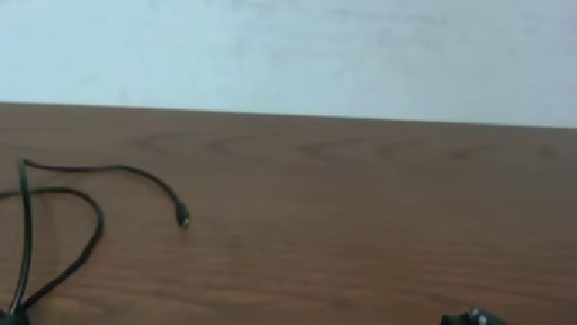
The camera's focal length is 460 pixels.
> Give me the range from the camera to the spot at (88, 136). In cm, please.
50.2 centimeters
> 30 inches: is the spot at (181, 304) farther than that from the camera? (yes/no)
No
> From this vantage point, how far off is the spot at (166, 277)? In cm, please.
33.6 centimeters
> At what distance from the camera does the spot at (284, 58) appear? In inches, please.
23.7 inches
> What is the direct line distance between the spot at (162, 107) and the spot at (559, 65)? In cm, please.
55.8 centimeters
